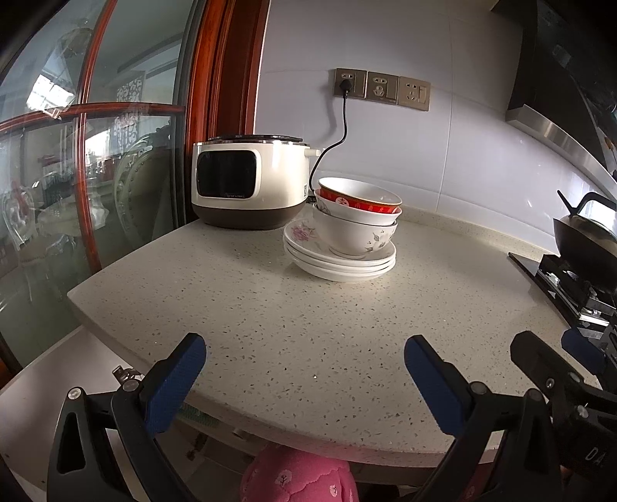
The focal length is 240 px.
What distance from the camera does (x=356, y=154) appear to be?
61.2 cm

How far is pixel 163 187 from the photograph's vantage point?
60.7 cm

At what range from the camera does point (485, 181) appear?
0.53 metres

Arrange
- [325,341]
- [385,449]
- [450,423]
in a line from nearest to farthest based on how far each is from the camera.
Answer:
[450,423] < [385,449] < [325,341]

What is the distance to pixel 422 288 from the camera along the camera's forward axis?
0.30 m

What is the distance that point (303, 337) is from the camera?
0.691 feet

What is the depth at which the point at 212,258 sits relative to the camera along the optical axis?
0.32 meters

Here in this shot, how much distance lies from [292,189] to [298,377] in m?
0.34

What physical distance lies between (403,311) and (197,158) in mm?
415

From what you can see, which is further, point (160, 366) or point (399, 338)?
point (399, 338)

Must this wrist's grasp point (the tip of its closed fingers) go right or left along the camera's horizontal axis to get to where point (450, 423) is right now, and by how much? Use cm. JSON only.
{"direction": "right", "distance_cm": 5.1}

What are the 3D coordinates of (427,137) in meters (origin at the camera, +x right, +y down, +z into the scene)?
(0.335, -0.331, 0.535)

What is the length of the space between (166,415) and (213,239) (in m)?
0.35

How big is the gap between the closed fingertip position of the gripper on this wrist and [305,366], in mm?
73

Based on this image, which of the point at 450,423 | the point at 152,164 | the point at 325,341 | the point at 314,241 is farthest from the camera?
the point at 152,164

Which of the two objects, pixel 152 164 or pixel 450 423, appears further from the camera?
pixel 152 164

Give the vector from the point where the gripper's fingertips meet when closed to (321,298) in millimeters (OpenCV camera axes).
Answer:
(18, 10, 138)

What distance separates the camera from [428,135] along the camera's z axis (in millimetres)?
532

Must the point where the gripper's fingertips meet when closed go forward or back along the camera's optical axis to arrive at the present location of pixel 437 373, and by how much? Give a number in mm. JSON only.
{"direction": "back", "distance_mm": 57}

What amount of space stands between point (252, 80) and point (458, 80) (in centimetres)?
61.7

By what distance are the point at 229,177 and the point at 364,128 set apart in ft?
1.35

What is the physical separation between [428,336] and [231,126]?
2.428 feet

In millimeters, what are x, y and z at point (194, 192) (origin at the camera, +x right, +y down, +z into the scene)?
(-210, -126, 408)

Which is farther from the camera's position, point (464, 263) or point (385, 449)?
point (464, 263)

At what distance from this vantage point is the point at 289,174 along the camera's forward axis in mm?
419

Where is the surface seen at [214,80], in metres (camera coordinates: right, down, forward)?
(-0.289, -0.564, 0.564)

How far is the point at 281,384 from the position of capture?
162 mm
